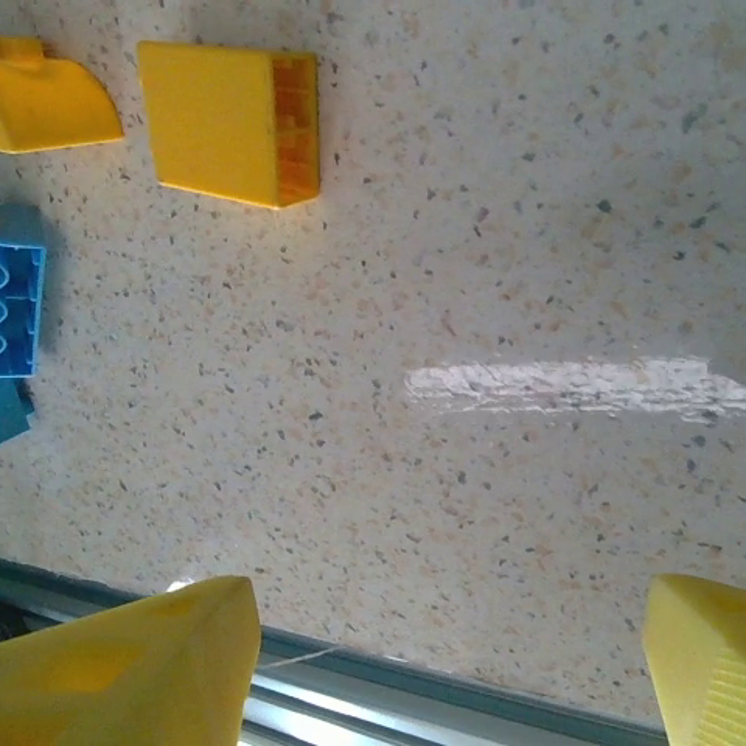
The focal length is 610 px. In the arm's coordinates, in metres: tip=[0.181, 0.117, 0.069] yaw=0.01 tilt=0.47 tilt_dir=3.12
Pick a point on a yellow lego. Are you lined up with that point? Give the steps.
Yellow lego: at (232, 112)
Going straight down, the gripper lands at: (567, 425)
Gap right in the image ≈ -0.073 m
Gap up in the image ≈ 0.068 m
Image right, in the arm's axes = (cos(yaw), sin(yaw)) = (cos(0.01), sin(0.01)) = (1.000, 0.010)
Image up, in the arm's axes = (-sin(yaw), cos(yaw)) = (-0.010, 1.000)
Move = gap right × image right + gap up × image up = -0.073 × (1.000, 0.010) + 0.068 × (-0.010, 1.000) = (-0.074, 0.067) m
Target = tip + move = (0.181, 0.117) + (-0.074, 0.067) = (0.107, 0.184) m
Distance to move = √((-0.074)² + 0.067²) = 0.100 m
Lined up (within 0.02 m)? 0.100 ≥ 0.02, so no
